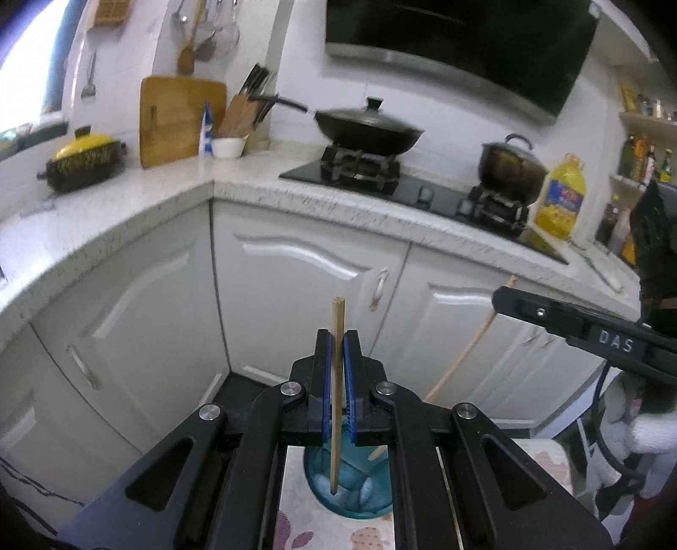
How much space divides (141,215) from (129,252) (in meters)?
0.067

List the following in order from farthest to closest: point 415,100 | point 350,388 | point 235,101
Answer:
point 415,100 > point 235,101 > point 350,388

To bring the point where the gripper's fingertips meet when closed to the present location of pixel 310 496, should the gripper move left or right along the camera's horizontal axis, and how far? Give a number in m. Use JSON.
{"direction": "left", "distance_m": 0.033}

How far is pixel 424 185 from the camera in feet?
2.544

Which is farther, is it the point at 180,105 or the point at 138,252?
the point at 180,105

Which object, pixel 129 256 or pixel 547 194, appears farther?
pixel 547 194

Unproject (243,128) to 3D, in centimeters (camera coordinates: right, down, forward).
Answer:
(-30.7, -49.8, 73.5)

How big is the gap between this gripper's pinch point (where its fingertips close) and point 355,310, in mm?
483

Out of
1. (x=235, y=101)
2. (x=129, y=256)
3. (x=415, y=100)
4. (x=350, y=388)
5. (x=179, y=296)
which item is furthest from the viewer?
(x=415, y=100)

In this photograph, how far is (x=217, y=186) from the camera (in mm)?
492

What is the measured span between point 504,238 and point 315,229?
423mm

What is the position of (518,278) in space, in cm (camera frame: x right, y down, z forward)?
(40.1, 0.3, 46.7)

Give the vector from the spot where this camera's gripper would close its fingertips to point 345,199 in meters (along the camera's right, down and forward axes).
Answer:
(0.021, -0.181, 0.351)

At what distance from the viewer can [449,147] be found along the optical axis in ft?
2.787

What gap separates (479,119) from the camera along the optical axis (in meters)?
0.754

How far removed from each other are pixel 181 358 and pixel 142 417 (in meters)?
0.197

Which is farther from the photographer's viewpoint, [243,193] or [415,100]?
[415,100]

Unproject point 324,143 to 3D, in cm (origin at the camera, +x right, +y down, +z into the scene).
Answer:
(-4.1, -53.5, 94.7)

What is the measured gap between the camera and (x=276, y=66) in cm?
76.3

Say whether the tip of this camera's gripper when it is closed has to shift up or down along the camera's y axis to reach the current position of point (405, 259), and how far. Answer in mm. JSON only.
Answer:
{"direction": "up", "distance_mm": 70}

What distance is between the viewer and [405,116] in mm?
826

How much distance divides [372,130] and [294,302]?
47.5 cm

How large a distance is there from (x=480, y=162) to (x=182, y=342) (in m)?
0.965

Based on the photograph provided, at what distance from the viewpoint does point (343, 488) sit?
21.7 cm

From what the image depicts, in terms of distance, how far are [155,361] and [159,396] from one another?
0.107 m

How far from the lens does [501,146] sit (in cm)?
52.6

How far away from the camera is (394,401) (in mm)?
73
